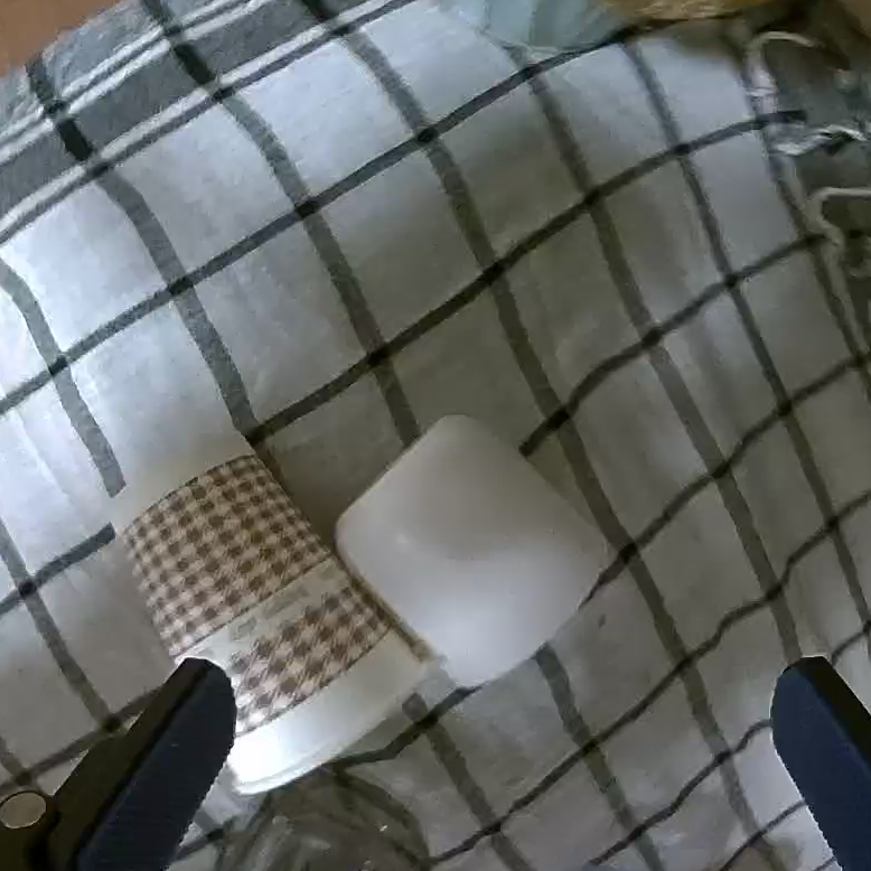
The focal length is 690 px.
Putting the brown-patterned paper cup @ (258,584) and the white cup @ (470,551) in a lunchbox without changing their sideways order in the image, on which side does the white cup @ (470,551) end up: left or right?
right
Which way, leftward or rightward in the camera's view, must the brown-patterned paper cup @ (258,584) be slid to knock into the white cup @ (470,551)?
rightward
